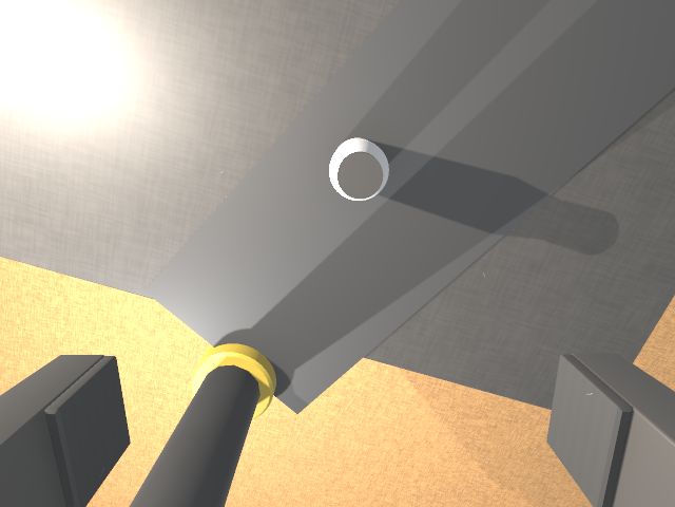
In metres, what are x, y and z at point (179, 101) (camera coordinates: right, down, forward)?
(-0.143, -0.137, 0.354)

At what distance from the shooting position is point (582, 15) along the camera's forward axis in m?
0.323

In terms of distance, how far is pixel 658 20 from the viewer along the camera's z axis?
1.057ft

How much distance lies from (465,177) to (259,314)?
248mm

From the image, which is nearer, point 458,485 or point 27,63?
point 27,63

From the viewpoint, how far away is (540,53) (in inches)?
13.07

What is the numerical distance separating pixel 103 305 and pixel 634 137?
1299 mm

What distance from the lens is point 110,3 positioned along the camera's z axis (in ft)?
1.090

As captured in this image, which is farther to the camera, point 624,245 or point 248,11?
point 624,245

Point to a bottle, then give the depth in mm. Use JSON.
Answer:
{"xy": [359, 169], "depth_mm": 254}

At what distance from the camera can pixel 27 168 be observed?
14.82 inches

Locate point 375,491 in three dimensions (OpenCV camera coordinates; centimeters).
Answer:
(13.4, 82.9, 136.0)

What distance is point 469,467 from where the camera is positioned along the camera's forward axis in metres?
1.316

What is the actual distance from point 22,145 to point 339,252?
0.318m

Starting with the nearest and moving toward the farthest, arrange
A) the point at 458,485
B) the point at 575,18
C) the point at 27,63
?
1. the point at 575,18
2. the point at 27,63
3. the point at 458,485

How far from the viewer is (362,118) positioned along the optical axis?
35.2 centimetres

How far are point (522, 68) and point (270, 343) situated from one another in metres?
0.358

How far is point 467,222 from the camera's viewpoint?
1.238 ft
